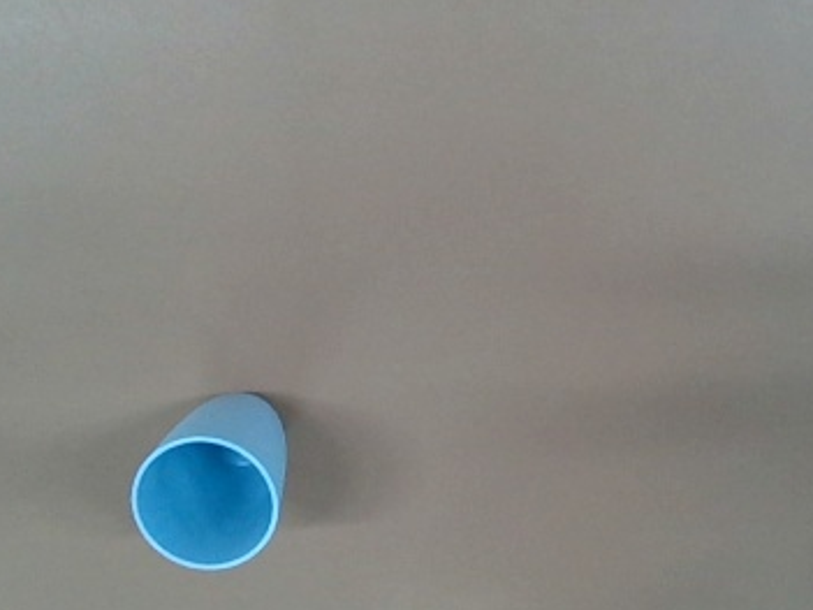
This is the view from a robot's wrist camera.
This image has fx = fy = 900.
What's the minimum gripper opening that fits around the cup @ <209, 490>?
~0.080 m
